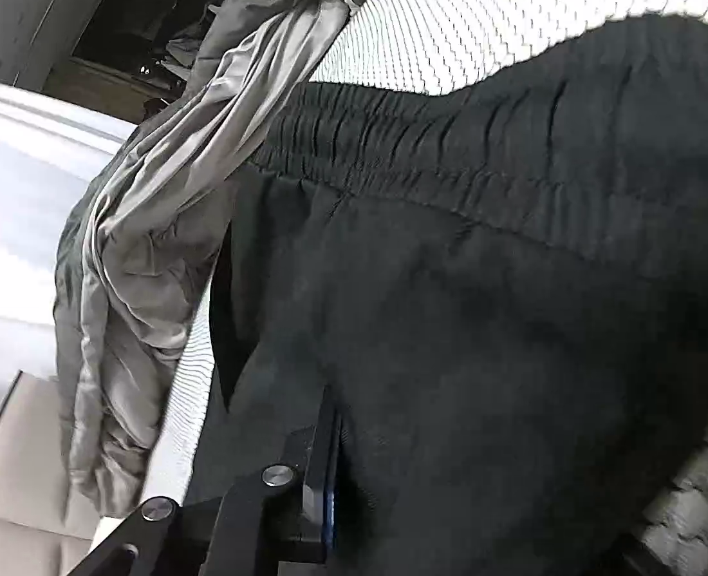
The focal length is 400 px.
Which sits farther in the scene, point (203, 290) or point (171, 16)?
point (171, 16)

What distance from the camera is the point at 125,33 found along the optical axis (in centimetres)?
295.2

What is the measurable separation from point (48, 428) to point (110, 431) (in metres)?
1.332

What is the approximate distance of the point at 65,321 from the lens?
0.701m

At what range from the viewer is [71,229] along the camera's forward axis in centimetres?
76.9

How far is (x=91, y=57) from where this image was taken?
9.444 feet

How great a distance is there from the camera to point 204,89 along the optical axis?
65.5 cm

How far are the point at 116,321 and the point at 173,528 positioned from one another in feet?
2.637

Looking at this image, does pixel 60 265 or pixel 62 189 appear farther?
pixel 62 189

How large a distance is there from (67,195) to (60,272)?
1173mm

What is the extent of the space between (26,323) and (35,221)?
60.7 cm

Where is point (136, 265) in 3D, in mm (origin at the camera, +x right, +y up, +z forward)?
(-438, 49, 710)

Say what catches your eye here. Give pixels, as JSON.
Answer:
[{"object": "pants", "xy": [509, 348]}]

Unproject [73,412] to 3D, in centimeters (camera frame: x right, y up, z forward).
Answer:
(-64.5, -27.8, 70.8)

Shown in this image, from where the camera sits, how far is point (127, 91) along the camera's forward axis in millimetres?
3085

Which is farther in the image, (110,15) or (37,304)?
(110,15)

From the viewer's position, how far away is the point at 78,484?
79.5 cm

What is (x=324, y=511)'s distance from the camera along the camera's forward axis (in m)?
0.069
